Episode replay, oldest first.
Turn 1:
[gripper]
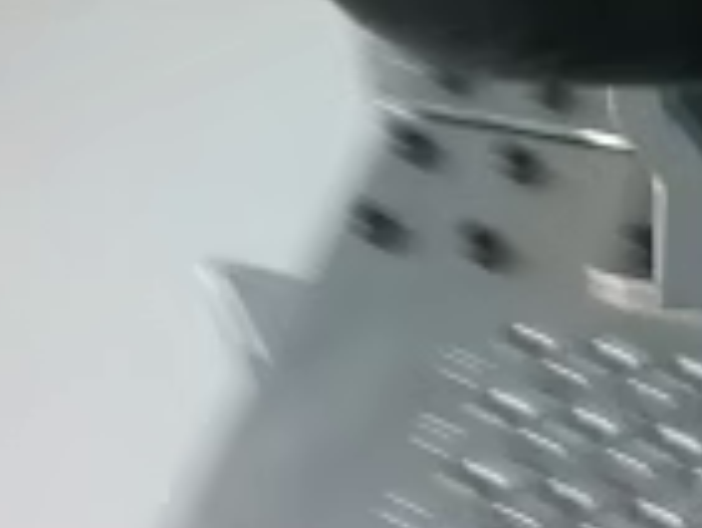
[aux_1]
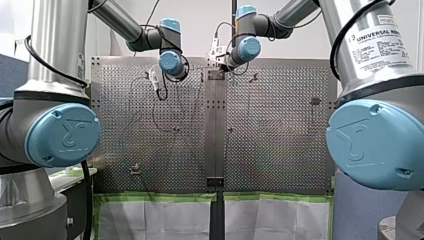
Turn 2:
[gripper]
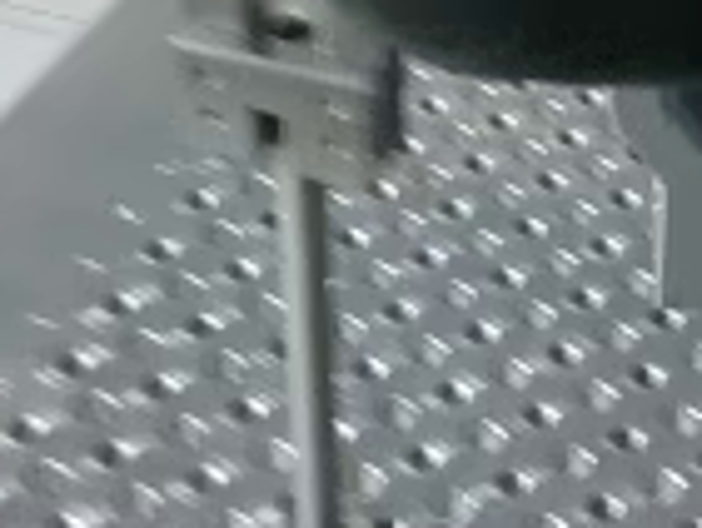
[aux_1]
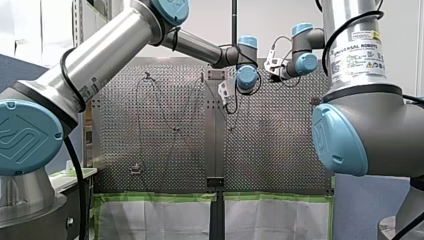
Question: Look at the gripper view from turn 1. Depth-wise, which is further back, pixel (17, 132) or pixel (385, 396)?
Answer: Pixel (17, 132), by depth.

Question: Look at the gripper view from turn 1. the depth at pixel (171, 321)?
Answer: Pixel (171, 321) sits about 1.35 m away.

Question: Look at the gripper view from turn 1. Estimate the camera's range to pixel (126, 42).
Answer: 1.60 m from the camera.

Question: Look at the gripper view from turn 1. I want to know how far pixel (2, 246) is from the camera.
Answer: 1.44 m, roughly.

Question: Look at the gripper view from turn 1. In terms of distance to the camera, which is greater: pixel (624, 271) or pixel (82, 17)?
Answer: The farther one is pixel (82, 17).

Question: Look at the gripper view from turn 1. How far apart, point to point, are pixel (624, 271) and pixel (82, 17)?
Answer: Roughly 1.34 m in a straight line.

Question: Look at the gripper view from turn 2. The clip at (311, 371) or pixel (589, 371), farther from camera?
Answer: Pixel (589, 371) is deeper.

